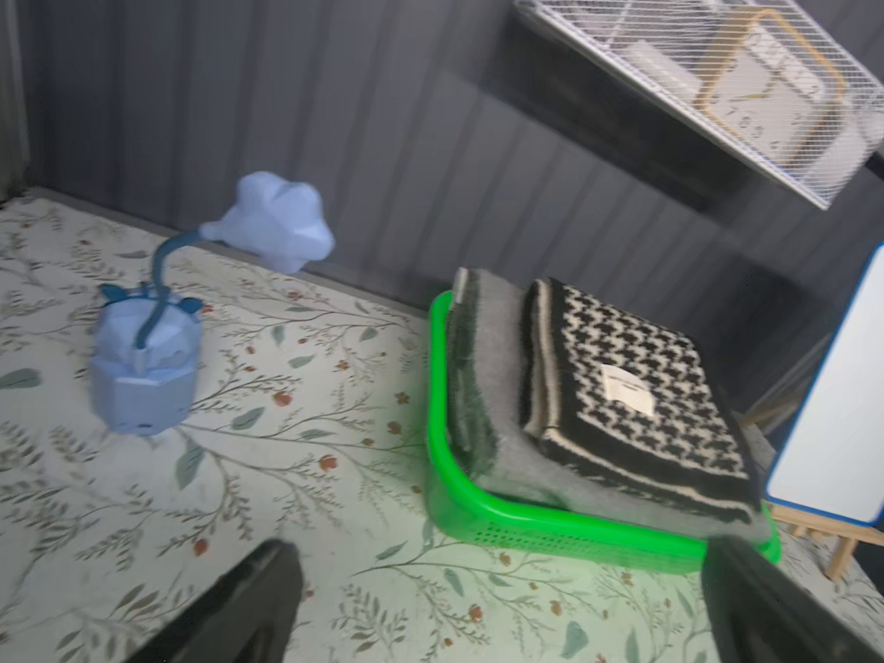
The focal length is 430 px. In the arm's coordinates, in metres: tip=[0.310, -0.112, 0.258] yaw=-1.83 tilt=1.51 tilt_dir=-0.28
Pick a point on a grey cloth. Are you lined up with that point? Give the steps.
Grey cloth: pixel (507, 466)
Spot straight below the gripper: below the image
Gap right in the image ≈ 0.067 m
Gap up in the image ≈ 0.153 m
Image right, in the arm's axes = (cos(yaw), sin(yaw)) = (cos(-1.83), sin(-1.83)) = (-0.256, -0.967)
Image up, in the arm's axes = (-sin(yaw), cos(yaw)) = (0.967, -0.256)
Move = gap right × image right + gap up × image up = 0.067 × (-0.256, -0.967) + 0.153 × (0.967, -0.256) = (0.131, -0.104) m
Target = tip + move = (0.310, -0.112) + (0.131, -0.104) = (0.441, -0.216) m
Length of the move = √(0.131² + (-0.104)²) = 0.167 m
Lined up (within 0.02 m)? 0.167 ≥ 0.02, so no
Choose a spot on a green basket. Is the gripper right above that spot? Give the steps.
Green basket: pixel (481, 509)
Spot straight below the gripper: below the image
Gap right in the image ≈ 0.056 m
Gap up in the image ≈ 0.130 m
Image right, in the arm's axes = (cos(yaw), sin(yaw)) = (cos(-1.83), sin(-1.83)) = (-0.256, -0.967)
Image up, in the arm's axes = (-sin(yaw), cos(yaw)) = (0.967, -0.256)
Move = gap right × image right + gap up × image up = 0.056 × (-0.256, -0.967) + 0.130 × (0.967, -0.256) = (0.111, -0.087) m
Target = tip + move = (0.310, -0.112) + (0.111, -0.087) = (0.421, -0.199) m
Length of the move = √(0.111² + (-0.087)²) = 0.141 m
Lined up (within 0.02 m)? 0.141 ≥ 0.02, so no
